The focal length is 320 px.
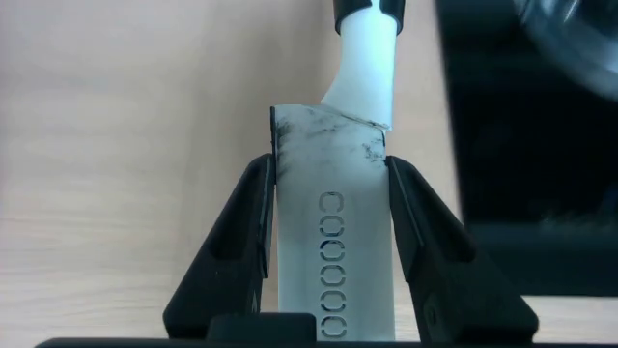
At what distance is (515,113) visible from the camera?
26.4 centimetres

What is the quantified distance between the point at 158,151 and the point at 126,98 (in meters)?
0.064

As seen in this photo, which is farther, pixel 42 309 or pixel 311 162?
pixel 42 309

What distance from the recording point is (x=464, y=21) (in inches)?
11.55

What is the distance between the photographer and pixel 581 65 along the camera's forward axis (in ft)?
0.888

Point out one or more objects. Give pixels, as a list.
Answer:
- knife [336,253]

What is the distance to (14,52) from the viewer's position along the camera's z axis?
29.6 cm

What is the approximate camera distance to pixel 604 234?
0.766 ft

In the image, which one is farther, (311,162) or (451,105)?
(451,105)

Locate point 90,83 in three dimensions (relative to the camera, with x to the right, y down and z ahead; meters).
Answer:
(-0.196, -0.083, 0.283)

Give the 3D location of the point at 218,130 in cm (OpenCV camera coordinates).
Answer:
(-7.5, -3.7, 26.6)

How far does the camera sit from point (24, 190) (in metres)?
0.250

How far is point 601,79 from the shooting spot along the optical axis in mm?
266

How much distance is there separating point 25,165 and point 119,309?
0.484ft

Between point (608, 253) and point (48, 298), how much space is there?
0.408 m

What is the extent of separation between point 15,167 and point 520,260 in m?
0.402

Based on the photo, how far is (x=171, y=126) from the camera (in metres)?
0.268
